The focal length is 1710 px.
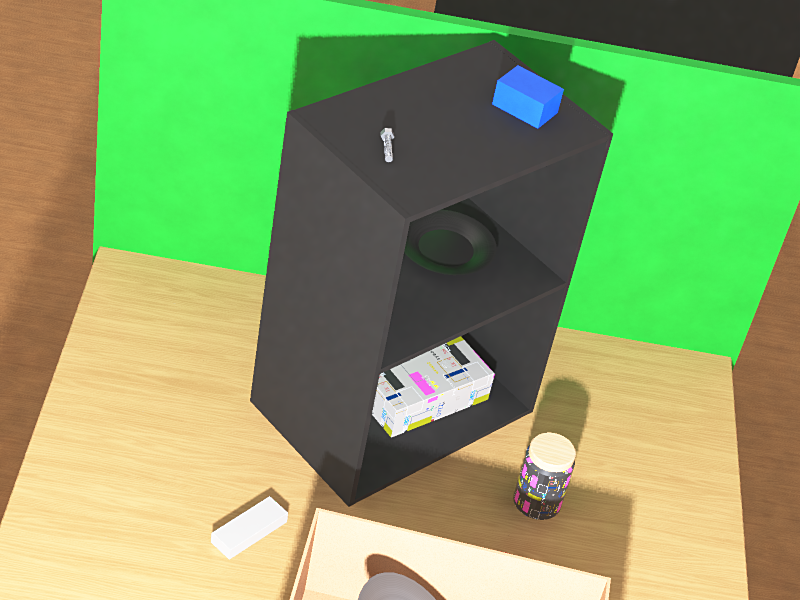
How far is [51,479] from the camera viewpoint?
8.051 ft

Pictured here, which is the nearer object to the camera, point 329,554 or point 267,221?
point 329,554

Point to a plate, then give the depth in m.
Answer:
[450, 243], 2.529 m

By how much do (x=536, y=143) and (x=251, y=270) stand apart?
2.352 feet

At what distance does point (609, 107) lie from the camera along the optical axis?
255.8 centimetres

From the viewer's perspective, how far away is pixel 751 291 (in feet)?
9.081

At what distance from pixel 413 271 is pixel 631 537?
0.515 metres

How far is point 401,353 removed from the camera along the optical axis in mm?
2346

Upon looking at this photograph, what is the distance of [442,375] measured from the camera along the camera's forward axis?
2632 mm

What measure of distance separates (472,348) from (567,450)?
13.09 inches

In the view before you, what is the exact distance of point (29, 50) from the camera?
4670mm

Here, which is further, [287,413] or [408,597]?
[287,413]

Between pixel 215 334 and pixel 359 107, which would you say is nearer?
pixel 359 107

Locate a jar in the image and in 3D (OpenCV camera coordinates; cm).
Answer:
[544, 476], at (20.9, 25.5, 246.6)

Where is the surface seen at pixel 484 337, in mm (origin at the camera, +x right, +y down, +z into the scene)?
(135, 60, 2717)

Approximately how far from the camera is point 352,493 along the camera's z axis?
97.65 inches

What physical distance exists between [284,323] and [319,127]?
1.127ft

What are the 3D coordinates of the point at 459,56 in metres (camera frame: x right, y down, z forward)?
(0.084, -0.345, 2.417)

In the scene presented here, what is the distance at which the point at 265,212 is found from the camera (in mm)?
2755
